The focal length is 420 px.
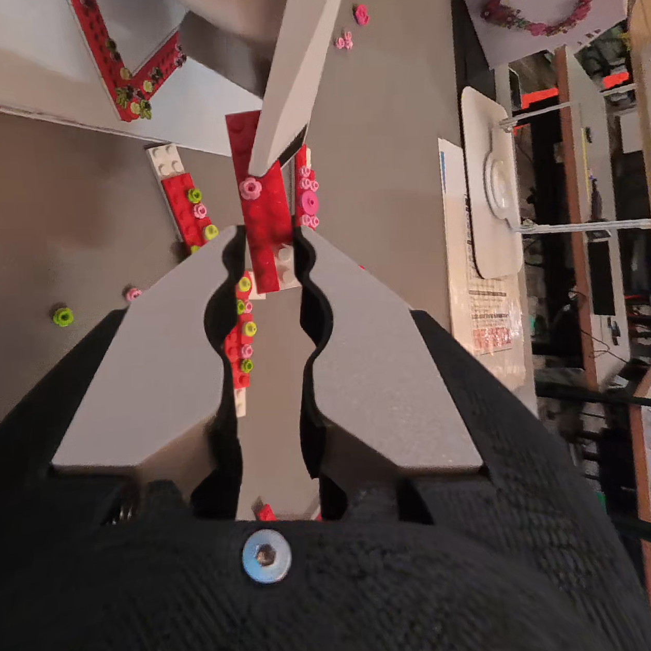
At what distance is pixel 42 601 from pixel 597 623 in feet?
0.21

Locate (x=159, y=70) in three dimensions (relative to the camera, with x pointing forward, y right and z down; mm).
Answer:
(183, -85, -130)

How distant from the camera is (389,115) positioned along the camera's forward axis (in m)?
0.35

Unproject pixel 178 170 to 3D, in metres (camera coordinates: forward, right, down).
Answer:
(0.193, -0.076, -0.080)

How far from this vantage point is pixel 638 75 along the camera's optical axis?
40.4 cm

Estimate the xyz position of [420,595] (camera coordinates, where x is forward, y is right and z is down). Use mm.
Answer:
(54, 10, 29)

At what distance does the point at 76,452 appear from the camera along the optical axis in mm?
65

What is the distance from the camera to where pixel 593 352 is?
61.32 inches

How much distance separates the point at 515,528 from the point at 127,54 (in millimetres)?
223

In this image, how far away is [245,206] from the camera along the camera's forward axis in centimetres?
13.8

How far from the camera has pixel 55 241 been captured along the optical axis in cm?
15.5

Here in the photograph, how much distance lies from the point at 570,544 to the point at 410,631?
0.088 feet

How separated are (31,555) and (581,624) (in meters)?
0.07

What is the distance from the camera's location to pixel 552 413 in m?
3.70

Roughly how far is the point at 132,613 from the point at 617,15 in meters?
0.64

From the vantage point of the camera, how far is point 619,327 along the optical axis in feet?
6.21

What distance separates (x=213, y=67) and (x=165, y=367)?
0.426 feet

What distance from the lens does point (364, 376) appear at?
83mm
